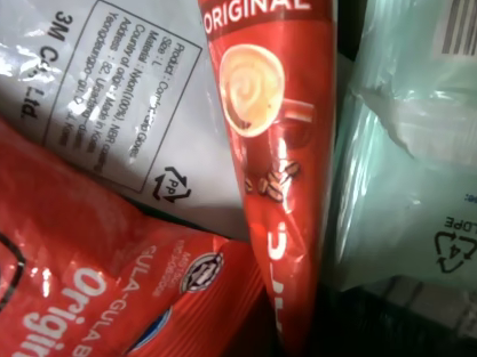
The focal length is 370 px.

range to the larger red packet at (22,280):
6.2 centimeters
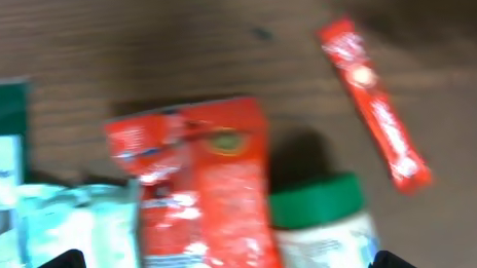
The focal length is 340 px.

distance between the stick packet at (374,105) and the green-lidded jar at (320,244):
13.4 centimeters
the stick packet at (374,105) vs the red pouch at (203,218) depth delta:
6.0 centimeters
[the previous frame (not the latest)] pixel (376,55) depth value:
7.1 centimeters
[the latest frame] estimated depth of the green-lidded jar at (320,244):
20.5 centimeters
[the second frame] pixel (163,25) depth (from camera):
27.0 centimeters
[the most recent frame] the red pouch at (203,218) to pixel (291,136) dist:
10.3 centimeters
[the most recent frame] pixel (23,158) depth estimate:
23.3 centimeters
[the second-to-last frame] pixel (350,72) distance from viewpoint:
7.5 centimeters
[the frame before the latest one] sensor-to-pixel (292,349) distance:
7.4 centimeters
